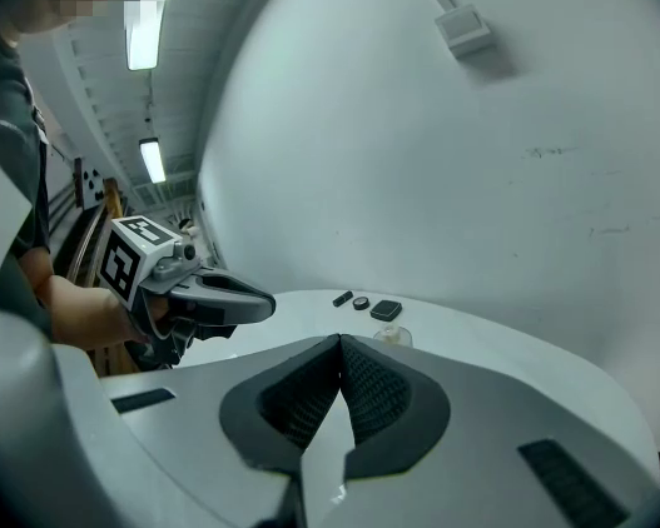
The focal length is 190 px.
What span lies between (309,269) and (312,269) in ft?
0.068

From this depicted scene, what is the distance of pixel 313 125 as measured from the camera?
53.8 centimetres

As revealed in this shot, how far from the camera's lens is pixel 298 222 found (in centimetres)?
80.7

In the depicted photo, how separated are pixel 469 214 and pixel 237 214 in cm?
158.3

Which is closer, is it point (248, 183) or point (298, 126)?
point (298, 126)

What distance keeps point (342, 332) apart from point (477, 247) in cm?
38.2

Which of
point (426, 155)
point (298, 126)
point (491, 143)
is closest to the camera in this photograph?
point (491, 143)

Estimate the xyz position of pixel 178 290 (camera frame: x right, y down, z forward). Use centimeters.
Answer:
(-15.0, 2.9, 16.2)

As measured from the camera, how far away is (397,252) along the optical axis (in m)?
0.500

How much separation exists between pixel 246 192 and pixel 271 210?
357 mm

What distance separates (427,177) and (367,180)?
0.170 meters

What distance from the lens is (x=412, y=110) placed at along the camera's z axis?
0.315 metres

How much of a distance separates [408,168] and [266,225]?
2.962ft

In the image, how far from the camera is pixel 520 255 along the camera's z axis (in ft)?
0.895

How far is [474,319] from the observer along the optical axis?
352 millimetres

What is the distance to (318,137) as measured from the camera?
542 millimetres

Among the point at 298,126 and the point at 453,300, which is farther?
the point at 298,126

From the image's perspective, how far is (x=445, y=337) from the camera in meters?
0.346

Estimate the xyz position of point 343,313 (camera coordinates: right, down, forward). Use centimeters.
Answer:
(4.1, 15.0, 56.6)

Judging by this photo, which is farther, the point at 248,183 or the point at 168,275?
the point at 248,183

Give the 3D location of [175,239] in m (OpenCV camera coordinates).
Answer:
(-0.189, -0.026, 0.198)

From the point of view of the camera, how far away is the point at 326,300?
0.679 metres

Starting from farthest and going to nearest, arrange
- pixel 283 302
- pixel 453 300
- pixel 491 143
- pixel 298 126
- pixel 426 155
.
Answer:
1. pixel 283 302
2. pixel 298 126
3. pixel 453 300
4. pixel 426 155
5. pixel 491 143
